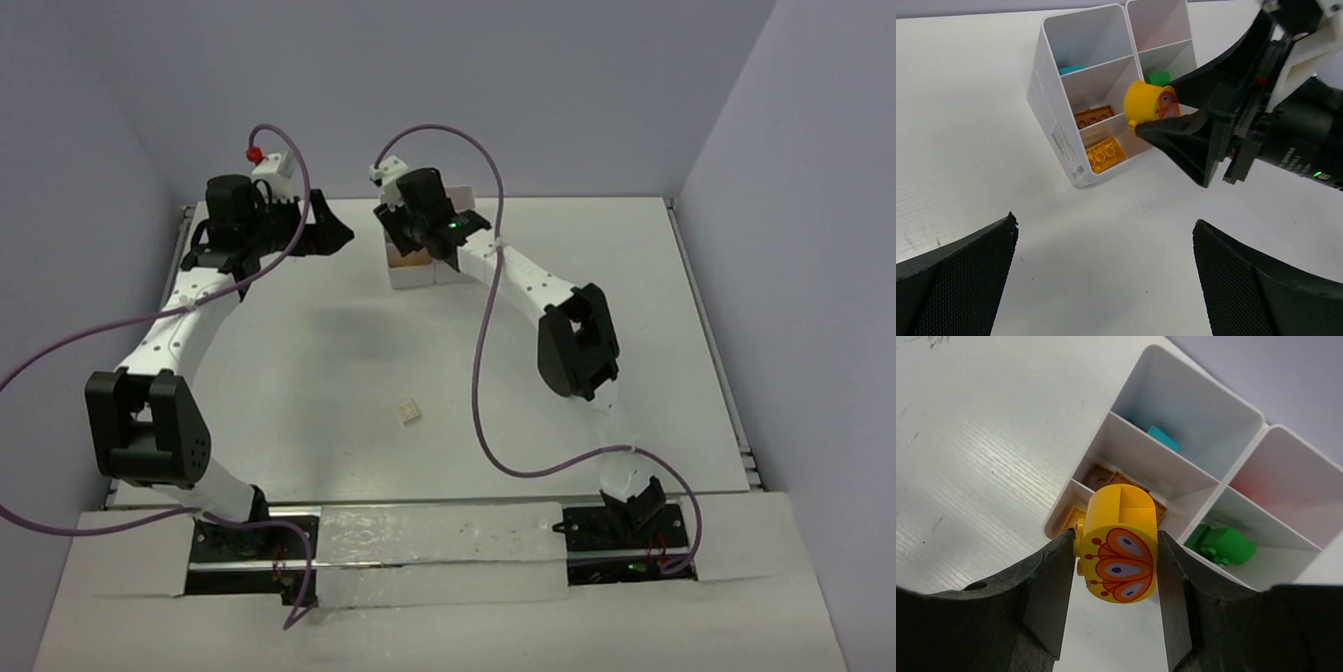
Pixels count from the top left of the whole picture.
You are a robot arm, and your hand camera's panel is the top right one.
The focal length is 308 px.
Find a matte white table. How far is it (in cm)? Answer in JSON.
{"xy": [944, 114], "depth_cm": 35.1}
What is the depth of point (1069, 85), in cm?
32.1
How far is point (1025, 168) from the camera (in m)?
0.37
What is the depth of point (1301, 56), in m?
0.14
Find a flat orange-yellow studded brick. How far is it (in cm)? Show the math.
Location: (1104, 154)
Endpoints: (1098, 143), (1111, 166)
Size in the image = √((1111 − 1098)² + (166 − 143)²) = 26 px
Real size ≈ 3.4 cm
Distance = focal length × real size ÷ size in the image = 308 × 3.4 ÷ 26 = 40.3 cm
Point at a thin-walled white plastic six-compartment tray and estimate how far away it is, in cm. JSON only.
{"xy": [1054, 107], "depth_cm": 32.6}
